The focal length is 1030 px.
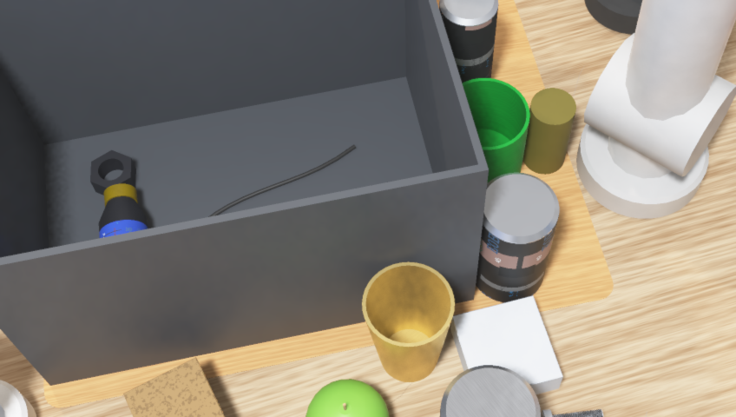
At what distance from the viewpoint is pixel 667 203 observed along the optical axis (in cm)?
93.5

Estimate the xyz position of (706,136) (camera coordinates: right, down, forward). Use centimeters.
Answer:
(29.0, -6.1, 88.4)

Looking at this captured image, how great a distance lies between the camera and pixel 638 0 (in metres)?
1.045

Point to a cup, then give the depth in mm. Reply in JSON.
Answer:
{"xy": [408, 318], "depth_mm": 895}

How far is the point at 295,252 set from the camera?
0.783 m

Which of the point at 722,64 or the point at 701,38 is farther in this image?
the point at 722,64

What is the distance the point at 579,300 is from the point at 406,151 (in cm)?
22.0

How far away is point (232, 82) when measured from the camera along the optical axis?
1000mm

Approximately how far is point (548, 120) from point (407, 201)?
226mm

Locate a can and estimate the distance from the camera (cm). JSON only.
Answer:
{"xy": [515, 236], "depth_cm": 81.9}

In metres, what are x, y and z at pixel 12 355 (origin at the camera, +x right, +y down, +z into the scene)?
(-0.316, 0.131, 0.918)

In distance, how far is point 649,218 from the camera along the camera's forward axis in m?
0.956

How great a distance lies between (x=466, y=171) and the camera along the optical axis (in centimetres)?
73.6

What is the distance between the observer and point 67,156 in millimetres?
1017

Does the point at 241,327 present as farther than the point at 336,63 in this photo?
No

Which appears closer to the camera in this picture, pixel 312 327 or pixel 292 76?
pixel 312 327

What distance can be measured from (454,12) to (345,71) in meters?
0.148

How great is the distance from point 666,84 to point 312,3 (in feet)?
1.046

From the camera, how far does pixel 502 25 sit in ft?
3.545
